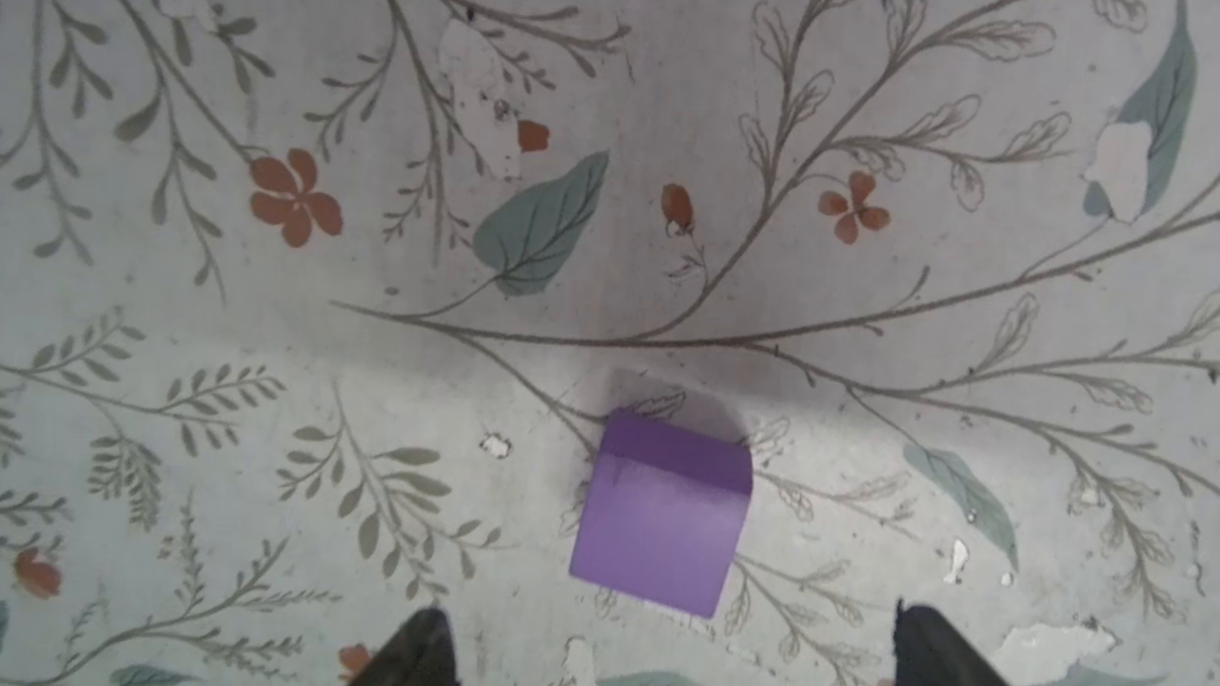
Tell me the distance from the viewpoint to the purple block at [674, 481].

The purple block at [674, 481] sits about 4.7 in away.

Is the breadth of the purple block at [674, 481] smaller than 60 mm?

yes

